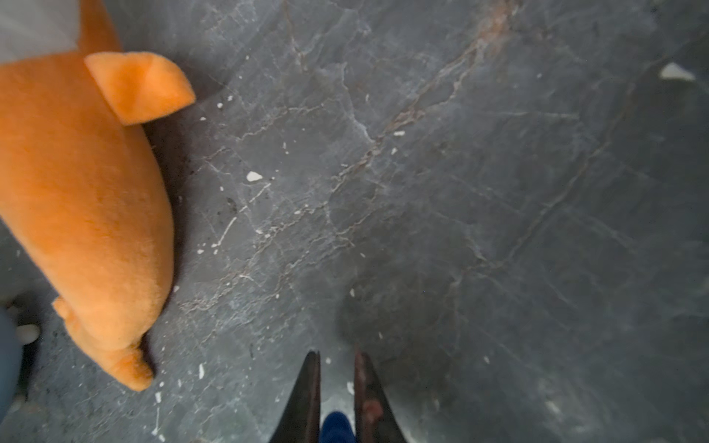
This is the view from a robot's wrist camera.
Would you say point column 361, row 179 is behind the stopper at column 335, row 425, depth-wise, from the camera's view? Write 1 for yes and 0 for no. 1
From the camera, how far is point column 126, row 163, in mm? I'd estimate 111 mm.
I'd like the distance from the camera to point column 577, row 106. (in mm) Approximately 86 mm.
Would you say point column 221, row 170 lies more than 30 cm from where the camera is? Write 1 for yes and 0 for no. 0
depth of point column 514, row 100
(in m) That's 0.092 m.
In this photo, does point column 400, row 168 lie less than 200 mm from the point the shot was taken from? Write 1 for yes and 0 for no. 1
